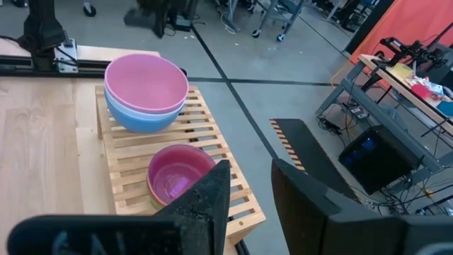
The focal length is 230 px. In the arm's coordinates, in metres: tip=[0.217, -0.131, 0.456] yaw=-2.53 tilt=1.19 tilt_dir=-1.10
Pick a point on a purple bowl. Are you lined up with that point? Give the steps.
Purple bowl: at (180, 173)
Spot straight below the gripper: below the picture
Gap right in the picture ≈ -0.001 m
Gap up in the picture ≈ 0.174 m
Picture right, in the arm's axes = (cos(yaw), sin(yaw)) = (cos(-2.53), sin(-2.53)) = (-0.819, -0.574)
Picture up, in the arm's axes = (-sin(yaw), cos(yaw)) = (0.574, -0.819)
Move = gap right × picture right + gap up × picture up = -0.001 × (-0.819, -0.574) + 0.174 × (0.574, -0.819) = (0.101, -0.142) m
New position = tip + move = (0.217, -0.131) + (0.101, -0.142) = (0.318, -0.273) m
Length of the move = √(0.101² + (-0.142)²) = 0.174 m
Lined up (within 0.02 m)? 0.174 ≥ 0.02, so no
